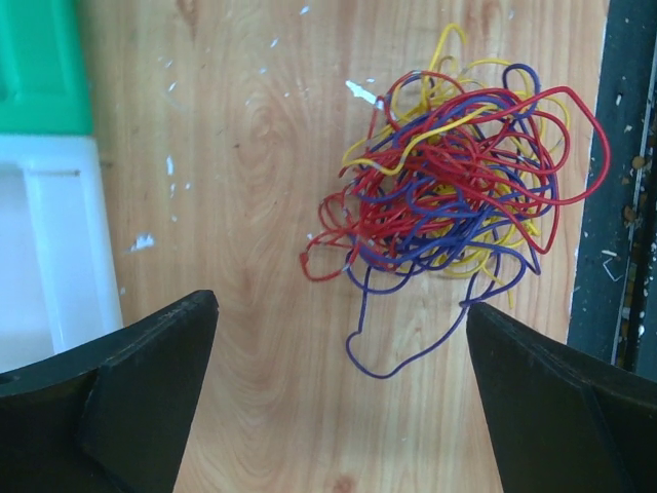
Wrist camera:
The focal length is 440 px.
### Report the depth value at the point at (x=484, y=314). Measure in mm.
I'd say 130 millimeters.

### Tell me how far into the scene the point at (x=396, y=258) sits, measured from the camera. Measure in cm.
Around 18.8 centimeters.

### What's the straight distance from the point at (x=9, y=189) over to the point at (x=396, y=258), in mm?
roughly 198 millimeters

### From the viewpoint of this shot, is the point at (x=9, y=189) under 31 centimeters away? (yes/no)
yes

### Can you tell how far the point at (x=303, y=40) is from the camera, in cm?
I'd estimate 21.5 centimeters.

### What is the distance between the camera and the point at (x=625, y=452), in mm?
That's 63 millimeters.

